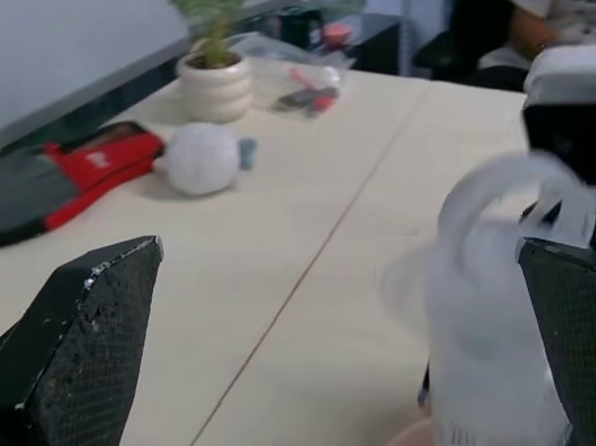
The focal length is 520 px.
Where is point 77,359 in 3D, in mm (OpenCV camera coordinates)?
(-28, 18, 66)

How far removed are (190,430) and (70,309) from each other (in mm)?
296

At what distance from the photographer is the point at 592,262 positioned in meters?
0.08

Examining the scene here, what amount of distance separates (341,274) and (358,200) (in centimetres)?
11.5

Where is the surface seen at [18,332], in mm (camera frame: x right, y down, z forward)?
(-35, 14, 64)

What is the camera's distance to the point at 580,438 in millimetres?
82

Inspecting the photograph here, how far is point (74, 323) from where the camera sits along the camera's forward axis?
0.217 ft

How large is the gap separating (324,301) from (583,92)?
0.955 feet

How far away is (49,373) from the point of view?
0.197 feet

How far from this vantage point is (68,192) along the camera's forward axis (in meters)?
0.54

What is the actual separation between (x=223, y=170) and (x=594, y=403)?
478 mm

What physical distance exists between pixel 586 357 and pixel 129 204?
516mm

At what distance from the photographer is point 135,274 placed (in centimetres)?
8.8

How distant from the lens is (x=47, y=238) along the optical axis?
1.641ft

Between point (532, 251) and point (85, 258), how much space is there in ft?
0.26

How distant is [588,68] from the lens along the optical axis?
6.44 inches

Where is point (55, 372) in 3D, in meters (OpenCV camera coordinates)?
(-0.029, 0.018, 0.061)

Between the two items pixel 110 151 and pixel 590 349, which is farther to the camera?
pixel 110 151

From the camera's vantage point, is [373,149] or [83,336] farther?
[373,149]

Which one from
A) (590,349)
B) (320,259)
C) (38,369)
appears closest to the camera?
(38,369)

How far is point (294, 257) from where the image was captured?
0.47 metres

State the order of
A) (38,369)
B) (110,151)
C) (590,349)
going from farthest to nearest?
1. (110,151)
2. (590,349)
3. (38,369)
